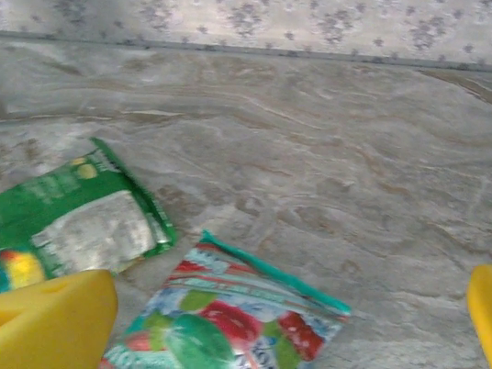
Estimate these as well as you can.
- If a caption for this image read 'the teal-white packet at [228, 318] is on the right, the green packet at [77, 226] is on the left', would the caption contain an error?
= no
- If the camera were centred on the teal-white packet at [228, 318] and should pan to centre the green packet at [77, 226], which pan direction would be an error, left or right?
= right
